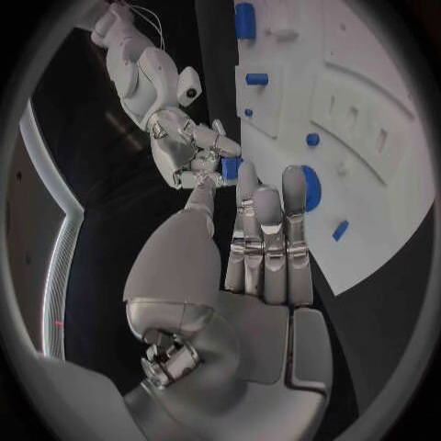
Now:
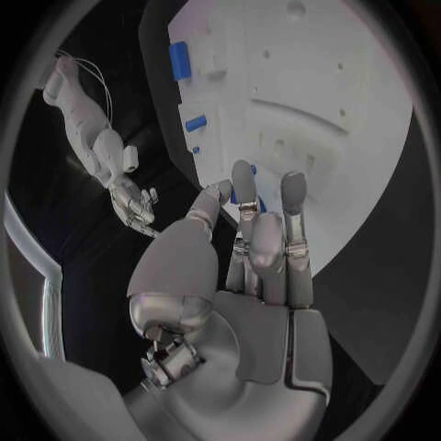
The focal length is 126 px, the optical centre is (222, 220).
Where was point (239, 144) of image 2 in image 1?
[303, 110]
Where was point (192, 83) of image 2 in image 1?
[255, 44]
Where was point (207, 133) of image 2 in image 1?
[265, 96]
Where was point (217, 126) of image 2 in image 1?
[280, 87]
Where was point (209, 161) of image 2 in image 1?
[262, 127]
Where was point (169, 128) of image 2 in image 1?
[216, 96]
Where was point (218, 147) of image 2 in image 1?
[277, 111]
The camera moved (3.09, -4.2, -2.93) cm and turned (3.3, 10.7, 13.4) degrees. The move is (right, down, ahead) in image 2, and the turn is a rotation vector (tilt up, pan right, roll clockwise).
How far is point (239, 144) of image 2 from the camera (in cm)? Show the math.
Same point in image 1: (303, 110)
Lens distortion: too large to triangulate
Estimated depth ≈ 18.4 cm
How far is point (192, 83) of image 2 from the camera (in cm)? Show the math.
Same point in image 1: (255, 44)
Lens distortion: too large to triangulate
Estimated depth ≈ 18.7 cm
